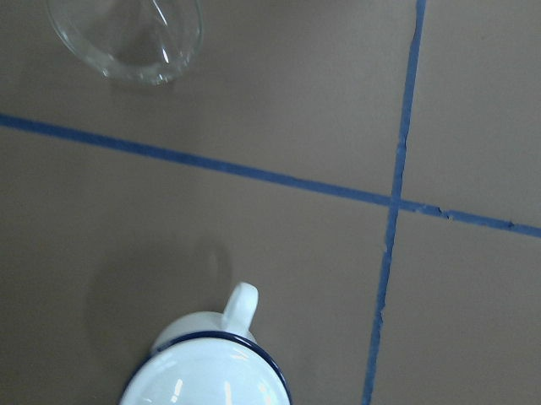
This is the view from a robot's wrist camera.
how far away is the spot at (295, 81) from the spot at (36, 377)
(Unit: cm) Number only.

33.9

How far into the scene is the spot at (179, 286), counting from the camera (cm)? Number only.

34.3

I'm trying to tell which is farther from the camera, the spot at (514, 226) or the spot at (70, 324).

spot at (514, 226)

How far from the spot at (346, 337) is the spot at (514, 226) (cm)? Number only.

20.8

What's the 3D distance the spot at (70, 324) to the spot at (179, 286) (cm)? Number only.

9.3

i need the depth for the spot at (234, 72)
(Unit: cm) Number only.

36.0

